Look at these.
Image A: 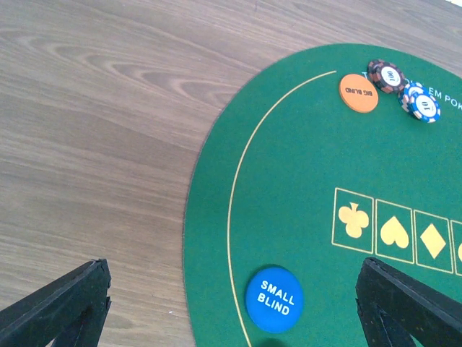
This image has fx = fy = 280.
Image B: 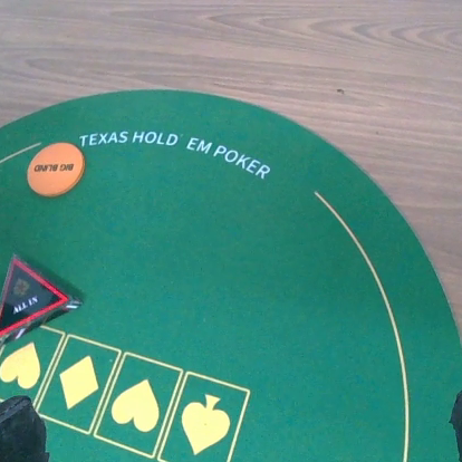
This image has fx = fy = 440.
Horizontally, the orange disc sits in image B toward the left.
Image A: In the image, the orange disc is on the right.
